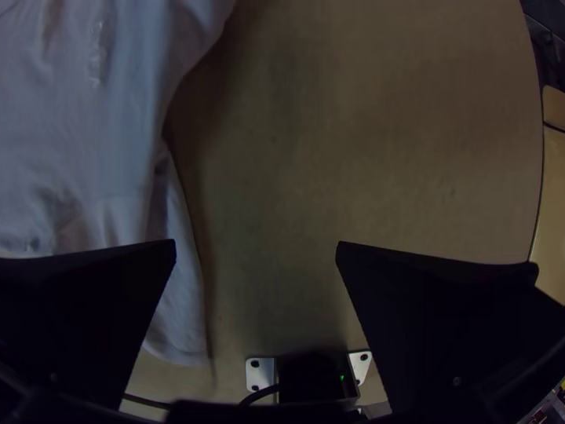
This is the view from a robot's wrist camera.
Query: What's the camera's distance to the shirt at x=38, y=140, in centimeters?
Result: About 15.6 centimeters
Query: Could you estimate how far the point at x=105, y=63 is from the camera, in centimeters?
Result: About 14.4 centimeters
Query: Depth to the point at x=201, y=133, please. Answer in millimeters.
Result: About 166 millimeters
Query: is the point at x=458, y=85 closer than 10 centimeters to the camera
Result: Nope
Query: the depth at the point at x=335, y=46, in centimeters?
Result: About 15.4 centimeters
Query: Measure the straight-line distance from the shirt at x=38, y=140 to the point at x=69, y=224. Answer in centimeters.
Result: About 8.1 centimeters
